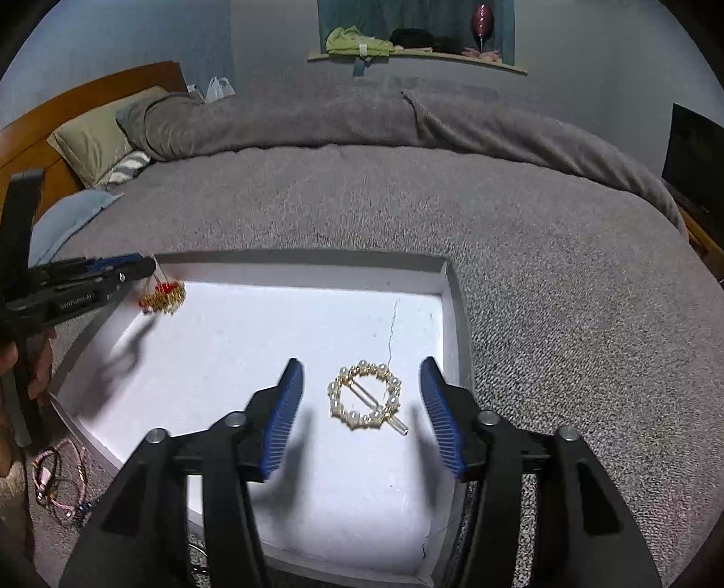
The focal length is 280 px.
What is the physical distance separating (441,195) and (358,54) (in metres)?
1.94

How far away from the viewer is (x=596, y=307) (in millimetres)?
186

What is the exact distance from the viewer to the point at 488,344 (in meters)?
0.17

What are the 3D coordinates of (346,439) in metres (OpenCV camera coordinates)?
(-0.008, 0.076, 0.134)

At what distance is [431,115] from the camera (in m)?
0.49

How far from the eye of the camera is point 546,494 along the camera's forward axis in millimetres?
45

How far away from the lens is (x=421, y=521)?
0.10 metres

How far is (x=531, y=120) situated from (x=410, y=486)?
0.69m

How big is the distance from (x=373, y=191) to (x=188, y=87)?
71.72 inches

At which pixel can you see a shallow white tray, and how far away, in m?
[299, 262], 0.214 m

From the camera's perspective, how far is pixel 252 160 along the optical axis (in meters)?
0.54

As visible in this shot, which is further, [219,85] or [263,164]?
[219,85]

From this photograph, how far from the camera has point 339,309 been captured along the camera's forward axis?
0.20m

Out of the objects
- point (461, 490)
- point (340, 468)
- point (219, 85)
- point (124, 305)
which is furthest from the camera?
point (219, 85)

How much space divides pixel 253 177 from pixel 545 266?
18.93 inches

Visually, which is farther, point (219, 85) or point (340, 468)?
point (219, 85)

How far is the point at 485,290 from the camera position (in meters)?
0.21

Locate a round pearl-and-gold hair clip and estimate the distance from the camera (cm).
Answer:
(366, 396), 15.2 cm

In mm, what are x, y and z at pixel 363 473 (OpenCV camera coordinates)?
(1, 89, 119)
